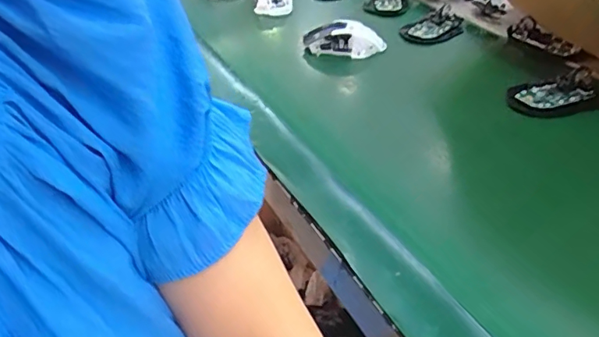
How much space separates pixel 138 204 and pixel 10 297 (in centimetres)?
6.1

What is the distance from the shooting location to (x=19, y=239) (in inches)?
7.08

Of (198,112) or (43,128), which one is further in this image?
(198,112)

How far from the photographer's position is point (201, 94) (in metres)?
0.222

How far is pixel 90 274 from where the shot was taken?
20.3 cm

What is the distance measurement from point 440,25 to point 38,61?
0.693 metres

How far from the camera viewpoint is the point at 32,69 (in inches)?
7.17

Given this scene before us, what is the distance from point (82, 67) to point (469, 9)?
2.483ft

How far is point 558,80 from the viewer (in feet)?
1.946

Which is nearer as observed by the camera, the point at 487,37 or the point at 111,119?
the point at 111,119

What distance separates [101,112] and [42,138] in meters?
0.024

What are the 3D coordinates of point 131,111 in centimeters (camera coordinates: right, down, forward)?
(-6.7, -2.3, 19.8)

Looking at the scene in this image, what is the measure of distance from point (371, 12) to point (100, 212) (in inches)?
29.10

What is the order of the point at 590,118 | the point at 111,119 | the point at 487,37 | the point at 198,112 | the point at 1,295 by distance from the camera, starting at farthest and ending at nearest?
the point at 487,37 > the point at 590,118 > the point at 198,112 > the point at 111,119 > the point at 1,295

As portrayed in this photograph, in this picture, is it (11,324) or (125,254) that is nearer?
(11,324)

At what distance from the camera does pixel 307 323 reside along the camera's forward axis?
0.903 ft

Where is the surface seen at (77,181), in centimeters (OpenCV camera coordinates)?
(-8.6, 0.5, 19.2)

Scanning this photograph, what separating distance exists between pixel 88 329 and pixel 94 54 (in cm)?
11.1

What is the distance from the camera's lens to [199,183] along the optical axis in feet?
0.778

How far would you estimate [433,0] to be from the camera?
86.8 centimetres

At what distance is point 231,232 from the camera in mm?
240

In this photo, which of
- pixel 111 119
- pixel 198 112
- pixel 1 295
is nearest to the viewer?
pixel 1 295

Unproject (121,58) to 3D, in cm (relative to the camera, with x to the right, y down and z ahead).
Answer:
(-6.8, -4.2, 18.8)
